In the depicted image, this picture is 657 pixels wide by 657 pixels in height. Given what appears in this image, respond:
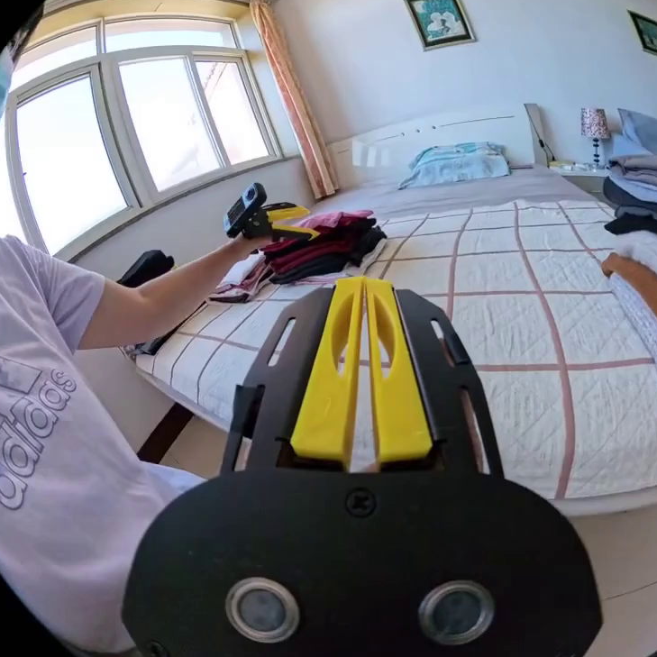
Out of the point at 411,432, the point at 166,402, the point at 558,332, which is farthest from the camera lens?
the point at 166,402

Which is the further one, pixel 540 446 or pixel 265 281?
pixel 265 281

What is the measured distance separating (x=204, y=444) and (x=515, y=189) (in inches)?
77.93

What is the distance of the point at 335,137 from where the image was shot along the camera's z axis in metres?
1.946

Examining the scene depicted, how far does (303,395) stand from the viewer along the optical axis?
2.96 inches

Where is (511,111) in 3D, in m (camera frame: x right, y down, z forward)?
(1.297, -1.623, 1.093)

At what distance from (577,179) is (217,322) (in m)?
2.160

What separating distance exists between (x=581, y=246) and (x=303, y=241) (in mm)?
718

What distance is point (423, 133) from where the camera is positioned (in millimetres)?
1565

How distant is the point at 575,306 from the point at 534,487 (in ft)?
0.991

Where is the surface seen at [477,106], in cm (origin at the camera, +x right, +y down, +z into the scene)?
(106.2, -168.6, 121.6)

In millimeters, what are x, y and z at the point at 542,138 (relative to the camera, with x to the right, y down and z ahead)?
(1562, -1437, 1085)

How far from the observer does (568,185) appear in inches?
28.46

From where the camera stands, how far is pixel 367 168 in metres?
1.989

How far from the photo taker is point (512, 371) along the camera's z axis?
273 millimetres

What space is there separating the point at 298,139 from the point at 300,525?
239.9cm

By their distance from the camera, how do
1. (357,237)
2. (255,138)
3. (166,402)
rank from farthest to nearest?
(255,138) > (166,402) > (357,237)

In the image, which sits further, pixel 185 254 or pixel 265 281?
pixel 185 254

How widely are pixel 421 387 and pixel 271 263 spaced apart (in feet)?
2.371

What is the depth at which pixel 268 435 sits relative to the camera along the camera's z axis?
0.218 ft

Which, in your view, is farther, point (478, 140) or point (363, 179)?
point (363, 179)

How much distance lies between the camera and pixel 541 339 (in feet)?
0.927

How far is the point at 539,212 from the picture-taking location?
59.3cm
